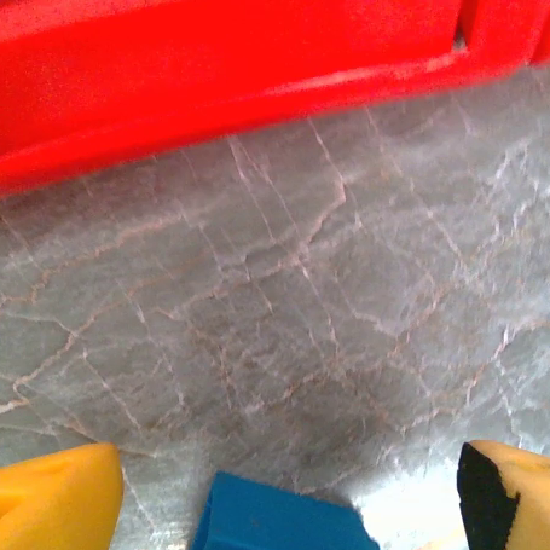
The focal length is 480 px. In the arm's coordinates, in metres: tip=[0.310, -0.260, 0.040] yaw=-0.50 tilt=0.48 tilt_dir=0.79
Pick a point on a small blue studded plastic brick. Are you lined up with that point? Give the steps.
Small blue studded plastic brick: pixel (278, 542)
Where the gripper would land: (270, 428)
Gap right in the picture ≈ -0.002 m
Gap up in the picture ≈ -0.015 m
Picture right, in the arm's axes = (cos(yaw), sin(yaw)) = (cos(-0.50), sin(-0.50)) = (0.878, -0.479)
Picture up, in the arm's axes = (-sin(yaw), cos(yaw)) = (0.479, 0.878)
Move = gap right * picture right + gap up * picture up = -0.002 * (0.878, -0.479) + (-0.015) * (0.479, 0.878) = (-0.009, -0.012) m
Target = tip + move = (0.310, -0.260) + (-0.009, -0.012) = (0.301, -0.272) m
Distance to move = sqrt((-0.009)^2 + (-0.012)^2) = 0.015 m
Lined up (within 0.02 m)? 0.015 < 0.02, so yes
